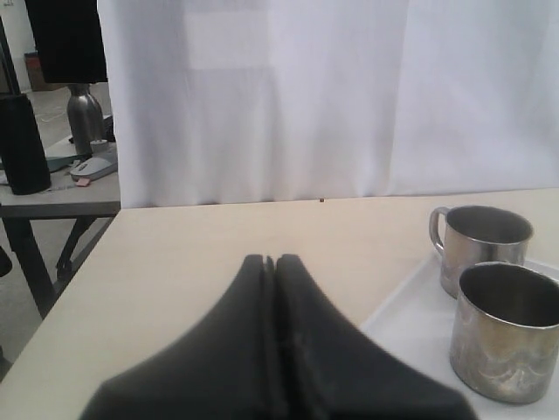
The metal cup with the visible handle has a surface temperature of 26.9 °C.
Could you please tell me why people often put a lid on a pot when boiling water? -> A lid traps heat, so the water boils faster and uses less energy.
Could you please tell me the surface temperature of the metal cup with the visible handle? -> 26.9 °C
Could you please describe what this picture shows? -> A dark gripper reaches over a light wooden table with two shiny metal cups on a white surface at the right, in front of a white curtain with some equipment behind it on the left.
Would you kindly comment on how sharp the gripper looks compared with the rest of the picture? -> The gripper in the foreground looks dark and blurry, while the rest is fairly clear.
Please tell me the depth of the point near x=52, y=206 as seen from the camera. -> The point near x=52, y=206 sits about 29.1 in away.
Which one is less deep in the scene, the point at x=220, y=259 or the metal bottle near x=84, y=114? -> the point at x=220, y=259
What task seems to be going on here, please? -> The gripper may be about to handle the metal cups, though it isn't holding anything yet.
